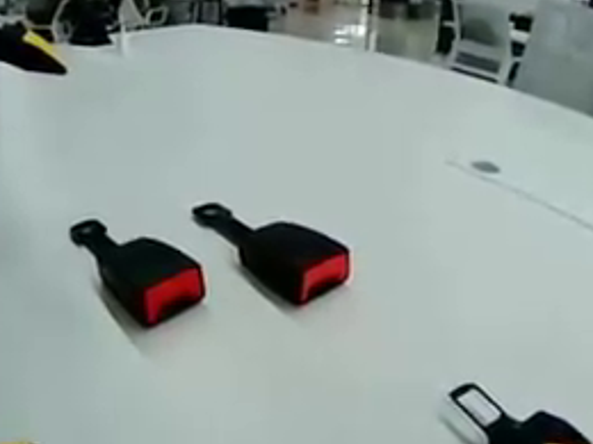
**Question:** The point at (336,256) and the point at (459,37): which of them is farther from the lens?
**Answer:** point at (459,37)

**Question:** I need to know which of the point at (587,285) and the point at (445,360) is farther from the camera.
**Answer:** point at (587,285)

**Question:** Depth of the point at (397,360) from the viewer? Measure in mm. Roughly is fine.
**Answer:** 277

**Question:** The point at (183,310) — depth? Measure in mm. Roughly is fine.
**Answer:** 303

